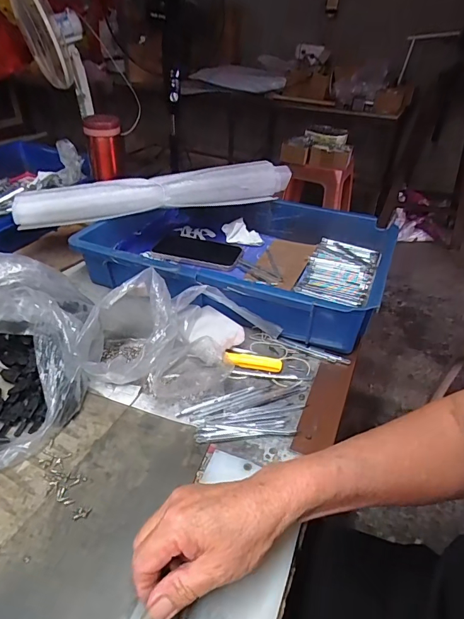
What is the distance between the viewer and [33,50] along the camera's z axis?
149.4cm

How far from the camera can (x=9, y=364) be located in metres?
0.465

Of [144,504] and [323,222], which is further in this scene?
[323,222]

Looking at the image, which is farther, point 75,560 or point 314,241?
point 314,241

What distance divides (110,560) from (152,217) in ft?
1.750

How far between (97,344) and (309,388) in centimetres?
24.5

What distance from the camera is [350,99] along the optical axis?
1.465 meters

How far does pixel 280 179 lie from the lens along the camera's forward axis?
676 millimetres

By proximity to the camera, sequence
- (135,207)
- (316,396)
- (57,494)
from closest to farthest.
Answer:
(57,494), (316,396), (135,207)

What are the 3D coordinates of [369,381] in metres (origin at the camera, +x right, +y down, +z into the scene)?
(0.429, 0.224, 1.270)

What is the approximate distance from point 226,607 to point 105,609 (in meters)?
0.087

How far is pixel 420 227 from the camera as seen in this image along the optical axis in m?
1.812

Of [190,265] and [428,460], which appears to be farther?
[190,265]

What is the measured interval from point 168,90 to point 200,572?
1.747 m

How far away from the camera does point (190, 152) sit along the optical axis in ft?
7.495

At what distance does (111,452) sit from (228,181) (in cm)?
43.8

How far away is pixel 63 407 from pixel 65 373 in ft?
0.119

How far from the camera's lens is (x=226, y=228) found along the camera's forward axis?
728 mm

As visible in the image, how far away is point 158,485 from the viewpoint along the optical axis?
0.362 m

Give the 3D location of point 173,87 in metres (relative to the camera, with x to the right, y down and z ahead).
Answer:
(-0.235, -0.882, 1.618)

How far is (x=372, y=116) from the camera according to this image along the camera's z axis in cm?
147.0

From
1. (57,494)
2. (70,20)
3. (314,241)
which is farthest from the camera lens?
(70,20)

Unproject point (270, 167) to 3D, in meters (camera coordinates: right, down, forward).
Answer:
(0.063, -0.232, 0.666)
